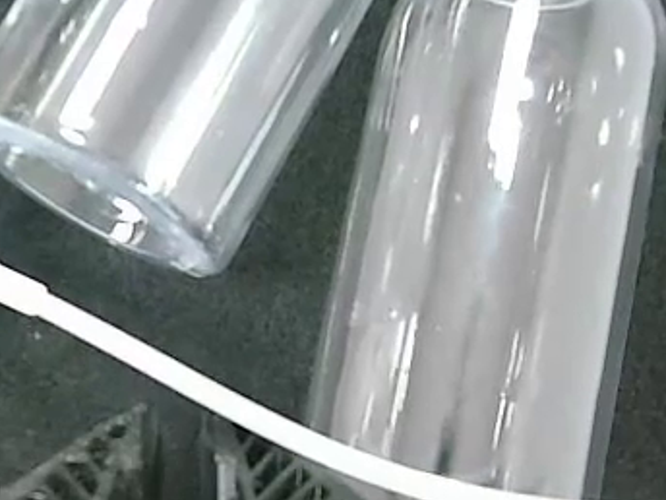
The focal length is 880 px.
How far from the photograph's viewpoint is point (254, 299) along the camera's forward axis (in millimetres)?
149

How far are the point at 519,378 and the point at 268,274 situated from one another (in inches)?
1.84

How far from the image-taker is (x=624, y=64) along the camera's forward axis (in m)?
0.13

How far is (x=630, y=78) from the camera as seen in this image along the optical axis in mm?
132

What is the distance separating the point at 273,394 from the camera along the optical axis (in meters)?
0.15

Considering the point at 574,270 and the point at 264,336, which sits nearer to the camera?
the point at 574,270

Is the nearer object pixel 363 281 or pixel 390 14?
pixel 363 281

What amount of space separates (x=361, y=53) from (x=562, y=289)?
5.9 cm

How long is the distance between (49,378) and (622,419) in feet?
0.34

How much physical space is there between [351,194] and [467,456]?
0.171 feet

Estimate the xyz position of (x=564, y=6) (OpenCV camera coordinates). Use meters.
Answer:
(0.033, -0.035, 0.135)

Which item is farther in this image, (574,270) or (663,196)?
(663,196)

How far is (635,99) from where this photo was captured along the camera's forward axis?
0.13 metres

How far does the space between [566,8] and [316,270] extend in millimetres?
55

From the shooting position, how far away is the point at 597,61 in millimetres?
132

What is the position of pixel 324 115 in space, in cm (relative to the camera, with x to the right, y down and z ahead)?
(-0.2, -2.4, 15.8)

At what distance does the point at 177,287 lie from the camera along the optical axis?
0.487 ft

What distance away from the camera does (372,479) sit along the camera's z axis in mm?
124

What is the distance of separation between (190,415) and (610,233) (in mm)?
73

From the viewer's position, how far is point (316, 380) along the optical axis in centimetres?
14.9

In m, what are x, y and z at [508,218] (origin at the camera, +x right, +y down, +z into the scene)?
(0.025, -0.004, 0.130)
